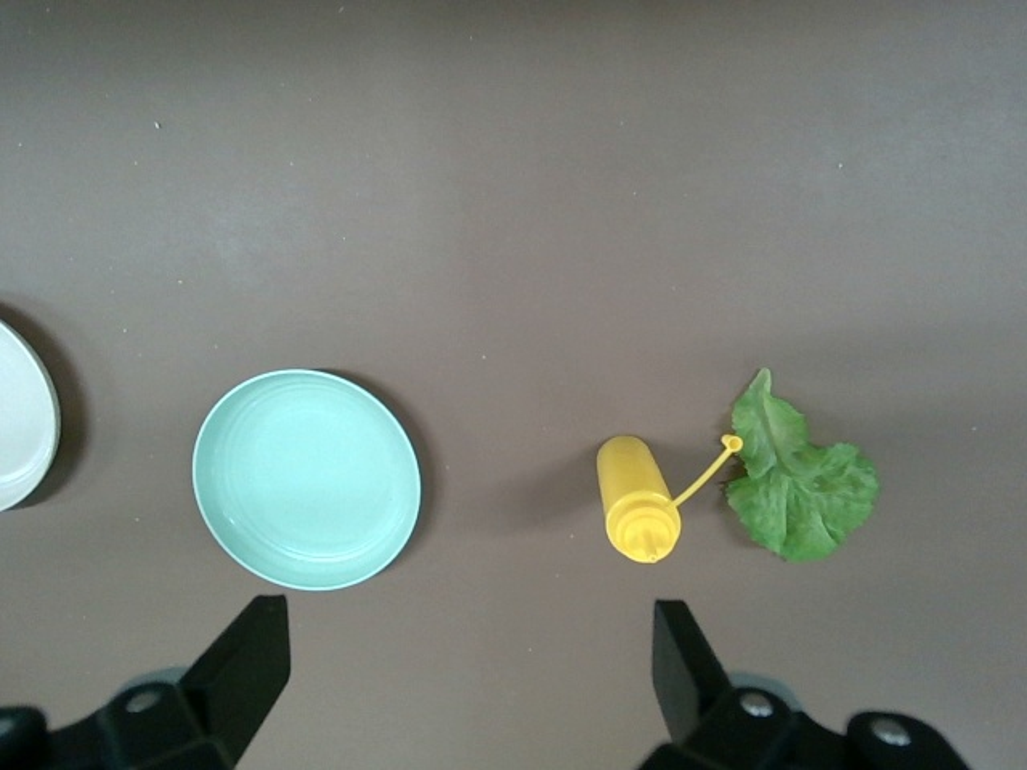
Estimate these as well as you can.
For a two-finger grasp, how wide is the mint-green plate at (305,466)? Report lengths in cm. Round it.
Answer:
I'd say 20cm.
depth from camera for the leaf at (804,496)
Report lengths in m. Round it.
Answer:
0.52m, roughly.
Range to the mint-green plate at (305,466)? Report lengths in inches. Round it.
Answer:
The camera is 21in from the mint-green plate at (305,466).
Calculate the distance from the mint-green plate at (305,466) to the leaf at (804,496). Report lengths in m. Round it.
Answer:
Roughly 0.43m.
